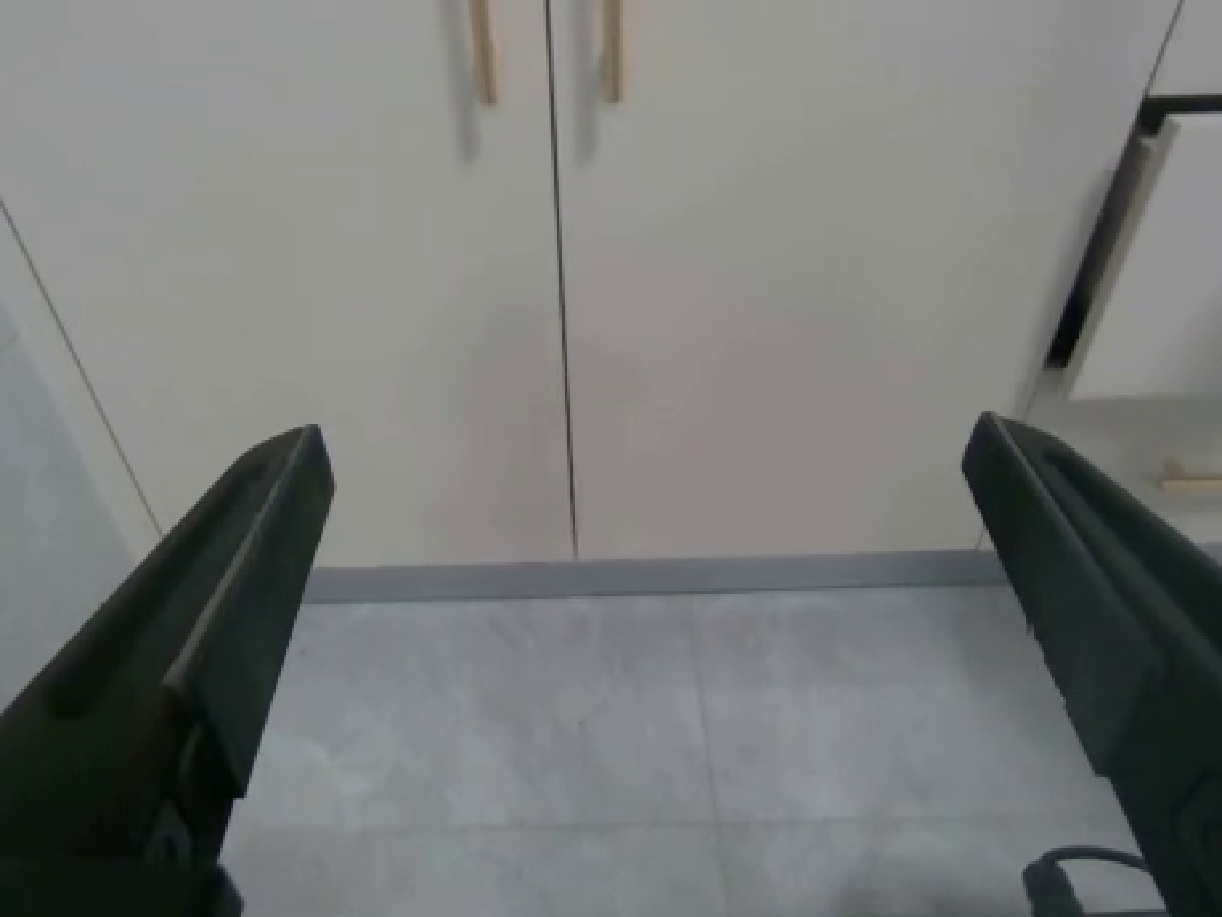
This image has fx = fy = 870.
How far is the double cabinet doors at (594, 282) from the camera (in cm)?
69.5
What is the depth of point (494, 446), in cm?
80.5
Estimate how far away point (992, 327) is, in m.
0.74
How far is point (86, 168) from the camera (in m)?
0.61
